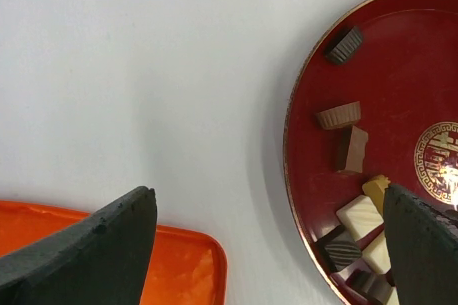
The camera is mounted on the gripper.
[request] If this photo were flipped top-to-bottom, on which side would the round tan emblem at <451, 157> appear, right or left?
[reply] right
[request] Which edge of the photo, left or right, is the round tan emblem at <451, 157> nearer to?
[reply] right
